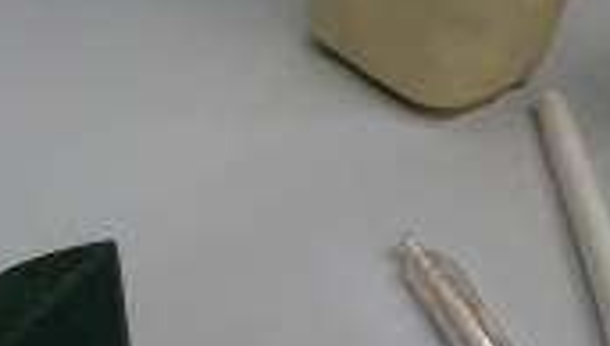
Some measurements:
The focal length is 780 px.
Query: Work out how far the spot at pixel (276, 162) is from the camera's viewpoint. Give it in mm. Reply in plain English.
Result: I'd say 258 millimeters.
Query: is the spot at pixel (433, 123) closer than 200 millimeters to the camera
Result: No.
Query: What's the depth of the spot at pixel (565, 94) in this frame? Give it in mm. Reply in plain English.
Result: 326 millimeters, roughly.
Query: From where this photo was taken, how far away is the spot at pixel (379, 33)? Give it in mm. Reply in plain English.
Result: I'd say 285 millimeters.
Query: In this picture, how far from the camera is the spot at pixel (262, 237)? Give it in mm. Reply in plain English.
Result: 230 millimeters.
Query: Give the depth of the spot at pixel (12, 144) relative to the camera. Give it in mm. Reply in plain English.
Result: 247 millimeters or so.
